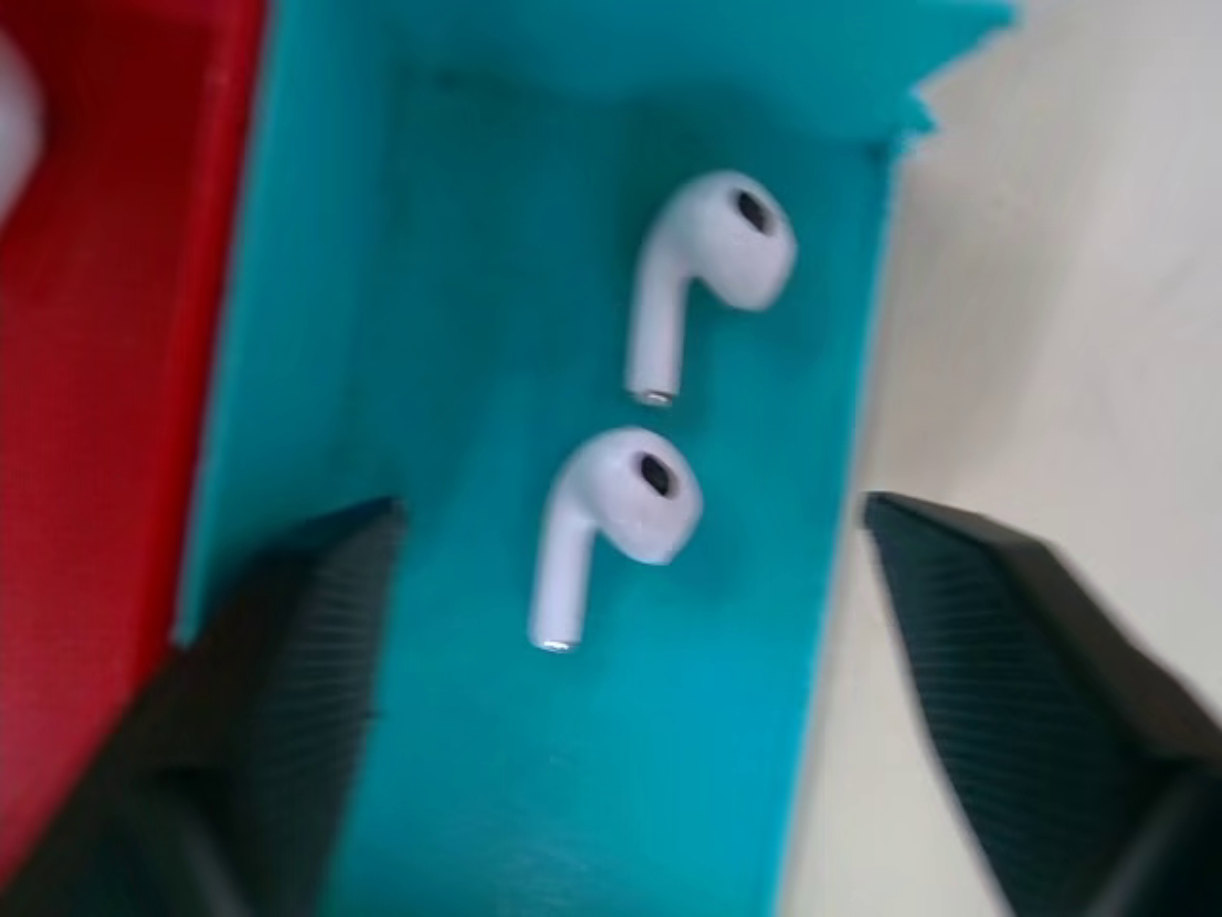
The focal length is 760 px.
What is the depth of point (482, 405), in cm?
12.2
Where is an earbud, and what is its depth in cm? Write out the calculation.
Position in the image: (625, 486)
Endpoints: (535, 584), (678, 455)
Apparent span = √((678 − 535)² + (584 − 455)²) = 193 px
Physical span ≈ 3.0 cm
Distance from the camera = focal length × physical span / apparent span = 760 × 3.0 / 193 = 11.8 cm
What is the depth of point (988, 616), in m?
0.074
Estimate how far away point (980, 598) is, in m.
0.075
